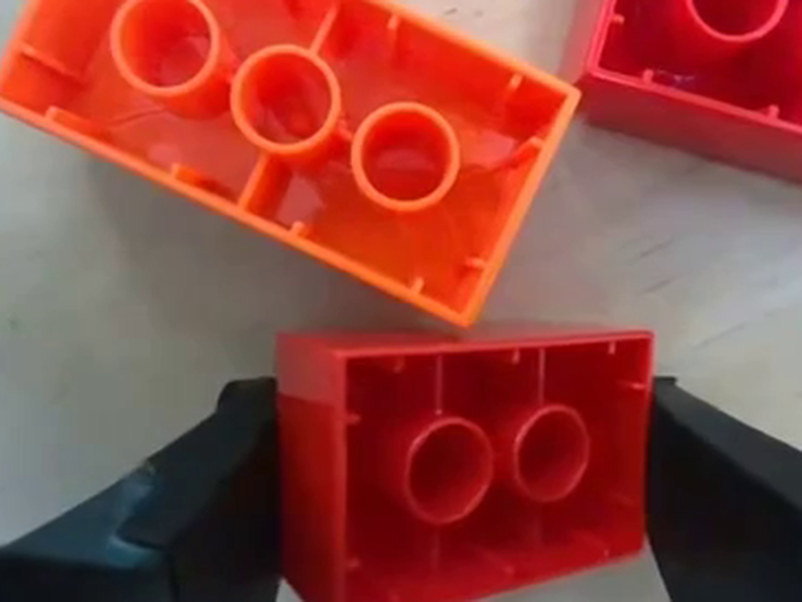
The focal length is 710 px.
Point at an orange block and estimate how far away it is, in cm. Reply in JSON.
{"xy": [361, 86], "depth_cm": 9.9}
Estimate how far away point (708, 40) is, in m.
0.085
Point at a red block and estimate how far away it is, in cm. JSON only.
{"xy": [464, 442], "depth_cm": 8.3}
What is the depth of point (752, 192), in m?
0.107
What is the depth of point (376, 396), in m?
0.084
